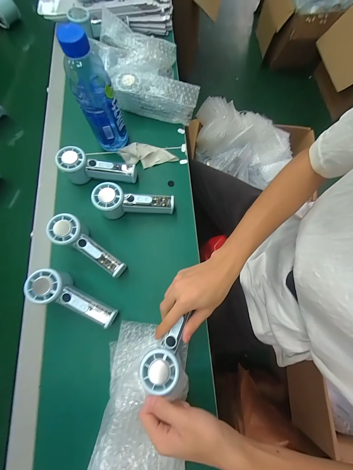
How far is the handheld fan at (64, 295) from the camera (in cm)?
35.6
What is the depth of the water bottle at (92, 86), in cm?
37.5
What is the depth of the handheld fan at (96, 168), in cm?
42.4
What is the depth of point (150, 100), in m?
0.438
